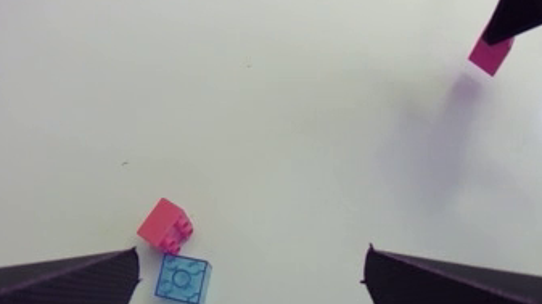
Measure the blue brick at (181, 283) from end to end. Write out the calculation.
True size ≈ 3.0 cm
Endpoints: (178, 300), (188, 257)
Apparent size = √((188 - 178)² + (300 - 257)²) = 44 px
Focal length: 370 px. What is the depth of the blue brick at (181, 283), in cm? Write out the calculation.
Distance = focal length × true size / apparent size = 370 × 3.0 / 44 = 25.2 cm
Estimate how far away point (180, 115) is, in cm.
31.9
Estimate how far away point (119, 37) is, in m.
0.379
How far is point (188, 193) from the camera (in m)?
0.282
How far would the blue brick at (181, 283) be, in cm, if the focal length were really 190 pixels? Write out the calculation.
Distance = focal length × true size / apparent size = 190 × 3.0 / 44 = 13.0 cm
